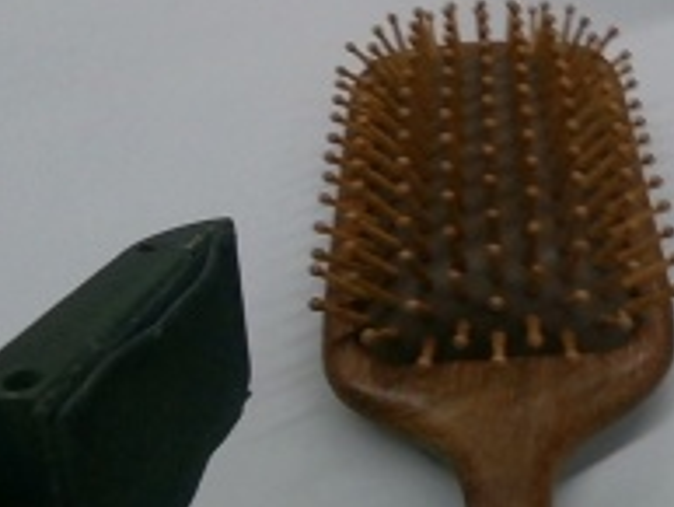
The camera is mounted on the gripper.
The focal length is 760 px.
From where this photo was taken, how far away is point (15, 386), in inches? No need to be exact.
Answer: Close to 3 inches.
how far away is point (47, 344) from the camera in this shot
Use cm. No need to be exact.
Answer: Estimated at 7 centimeters.
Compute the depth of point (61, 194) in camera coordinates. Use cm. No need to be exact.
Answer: I'd estimate 25 centimeters.
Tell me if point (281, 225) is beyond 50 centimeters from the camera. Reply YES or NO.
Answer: NO
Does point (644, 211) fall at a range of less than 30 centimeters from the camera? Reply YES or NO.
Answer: YES
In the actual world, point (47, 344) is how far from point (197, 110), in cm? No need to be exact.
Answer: Approximately 20 centimeters.
